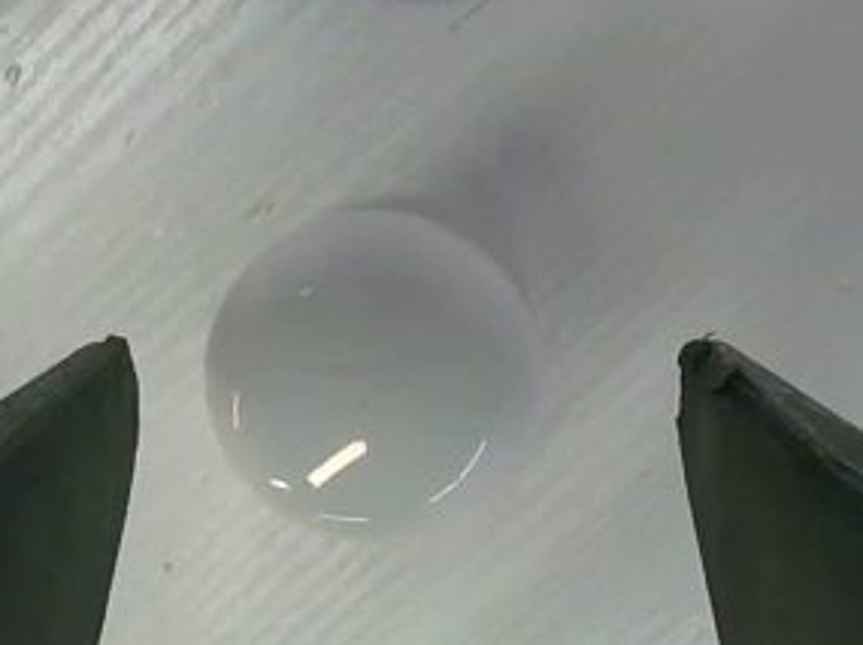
What width must the gripper clear to close on the white charging case at x=370, y=367? Round it. 5 centimetres
